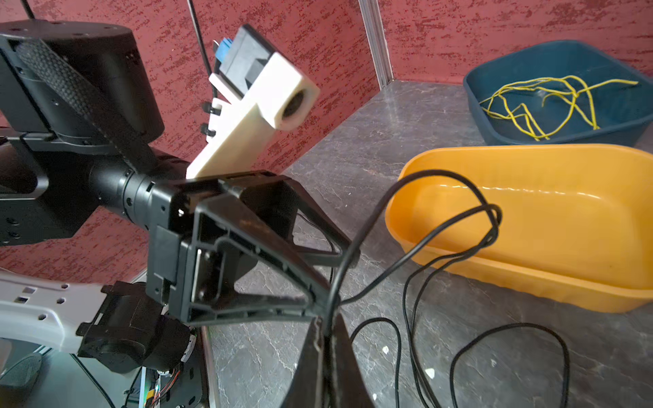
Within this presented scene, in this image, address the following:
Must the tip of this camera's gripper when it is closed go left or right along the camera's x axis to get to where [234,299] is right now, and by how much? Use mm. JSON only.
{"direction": "left", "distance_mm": 47}

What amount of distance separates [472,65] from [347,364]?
0.654 meters

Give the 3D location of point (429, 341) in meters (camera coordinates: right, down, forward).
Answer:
(0.119, 0.150, 0.255)

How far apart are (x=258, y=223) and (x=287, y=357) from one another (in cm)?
26.8

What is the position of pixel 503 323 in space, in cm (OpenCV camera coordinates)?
(18.8, 12.2, 23.9)

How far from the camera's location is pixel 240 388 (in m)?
0.309

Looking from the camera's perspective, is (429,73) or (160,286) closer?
(160,286)

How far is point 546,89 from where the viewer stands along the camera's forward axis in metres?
0.346

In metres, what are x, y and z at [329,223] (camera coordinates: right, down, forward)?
(0.005, 0.018, 0.172)

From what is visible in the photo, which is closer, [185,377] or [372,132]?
[185,377]

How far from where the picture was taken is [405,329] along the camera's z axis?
27.2cm

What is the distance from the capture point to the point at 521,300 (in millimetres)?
244

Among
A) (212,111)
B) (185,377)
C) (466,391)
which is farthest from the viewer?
(185,377)

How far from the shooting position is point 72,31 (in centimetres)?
12.1

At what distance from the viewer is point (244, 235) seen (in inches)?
4.25

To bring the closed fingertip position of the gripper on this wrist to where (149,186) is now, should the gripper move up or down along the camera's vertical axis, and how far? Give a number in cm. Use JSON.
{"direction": "up", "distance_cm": 5.8}

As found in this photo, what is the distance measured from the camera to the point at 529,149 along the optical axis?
0.923ft

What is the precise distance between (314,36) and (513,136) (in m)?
0.502

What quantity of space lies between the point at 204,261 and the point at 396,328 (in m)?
0.249

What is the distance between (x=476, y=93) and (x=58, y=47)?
56.2cm

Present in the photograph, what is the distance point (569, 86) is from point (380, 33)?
48.4 cm

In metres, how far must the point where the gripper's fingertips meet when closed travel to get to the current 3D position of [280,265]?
0.034

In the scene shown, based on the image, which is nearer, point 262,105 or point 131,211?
point 262,105

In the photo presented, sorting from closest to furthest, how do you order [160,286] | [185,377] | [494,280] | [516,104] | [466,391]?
1. [160,286]
2. [466,391]
3. [494,280]
4. [185,377]
5. [516,104]

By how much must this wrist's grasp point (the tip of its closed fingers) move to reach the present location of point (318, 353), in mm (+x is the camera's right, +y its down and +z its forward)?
(0, -5, -23)

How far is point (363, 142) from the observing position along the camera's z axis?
55.7cm

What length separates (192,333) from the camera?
0.383 m
